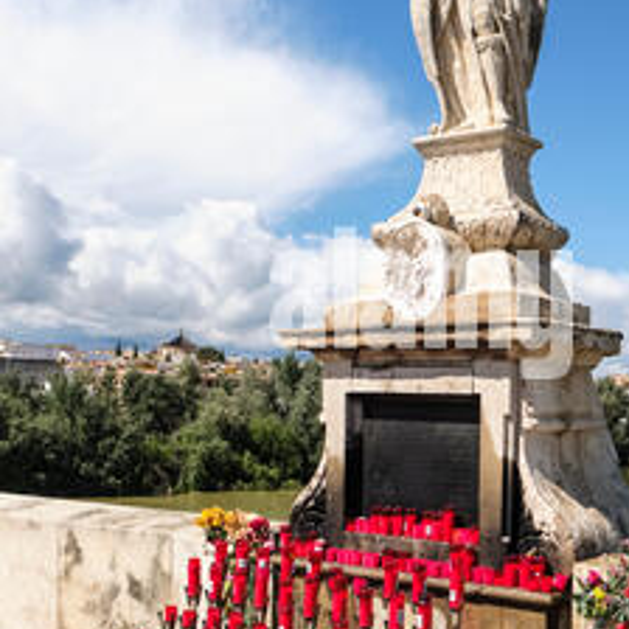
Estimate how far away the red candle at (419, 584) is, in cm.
416.4
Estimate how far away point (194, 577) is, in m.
4.840
